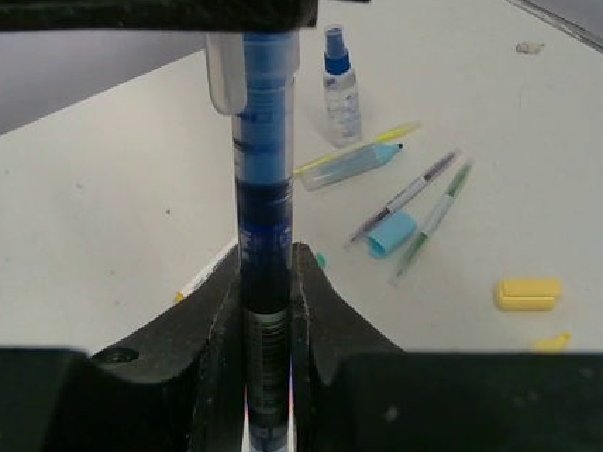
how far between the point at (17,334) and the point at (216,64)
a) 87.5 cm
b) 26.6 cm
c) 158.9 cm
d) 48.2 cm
d) 48.2 cm
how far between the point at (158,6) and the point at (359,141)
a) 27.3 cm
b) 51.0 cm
b) 51.0 cm
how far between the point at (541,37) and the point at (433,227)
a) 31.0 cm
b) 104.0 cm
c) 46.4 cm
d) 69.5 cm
a) 31.0 cm
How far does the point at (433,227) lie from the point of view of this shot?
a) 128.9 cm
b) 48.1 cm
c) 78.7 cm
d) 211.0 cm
b) 48.1 cm
